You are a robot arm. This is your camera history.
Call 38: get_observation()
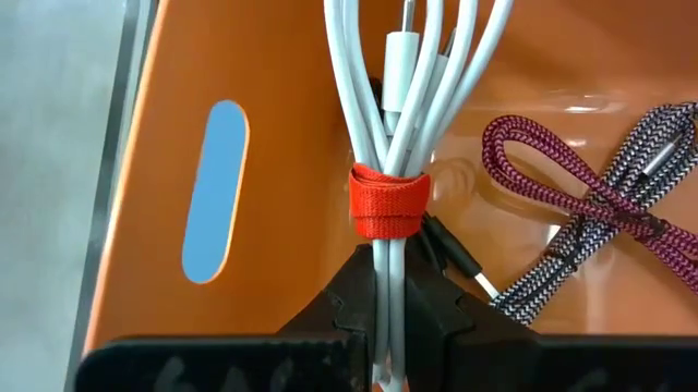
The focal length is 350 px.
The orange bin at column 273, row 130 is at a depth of fourteen centimetres.
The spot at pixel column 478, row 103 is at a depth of eighteen centimetres.
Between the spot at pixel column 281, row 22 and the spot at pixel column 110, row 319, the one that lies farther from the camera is the spot at pixel column 281, row 22.
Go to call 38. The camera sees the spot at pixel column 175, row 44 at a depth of ten centimetres.
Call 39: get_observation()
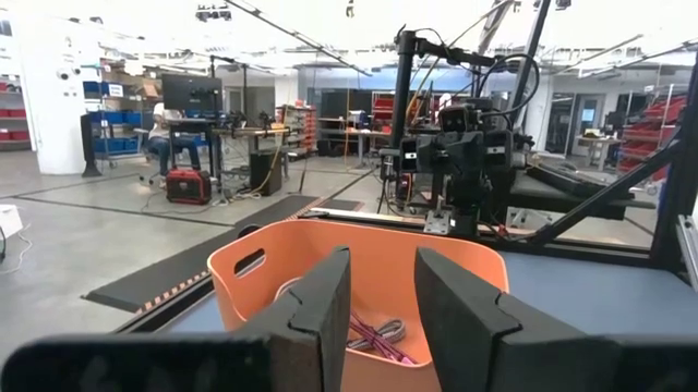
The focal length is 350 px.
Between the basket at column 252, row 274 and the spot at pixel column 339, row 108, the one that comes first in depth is the basket at column 252, row 274.
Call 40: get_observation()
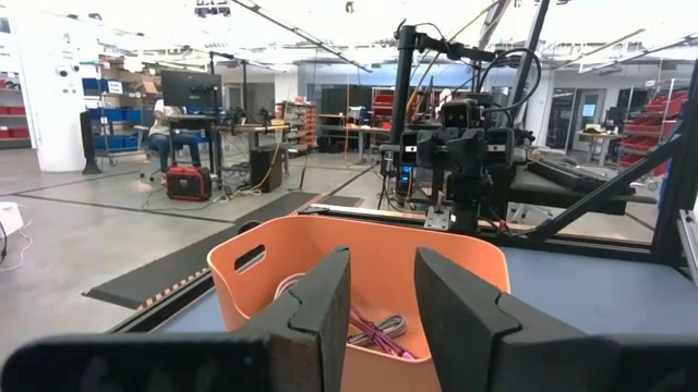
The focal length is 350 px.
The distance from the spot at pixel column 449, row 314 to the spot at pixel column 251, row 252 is thirty-eight centimetres.
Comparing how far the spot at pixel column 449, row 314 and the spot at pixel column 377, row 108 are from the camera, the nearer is the spot at pixel column 449, row 314.
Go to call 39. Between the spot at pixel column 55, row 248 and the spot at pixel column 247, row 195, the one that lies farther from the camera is the spot at pixel column 247, row 195.
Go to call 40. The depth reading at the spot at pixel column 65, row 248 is two hundred twenty-eight centimetres.
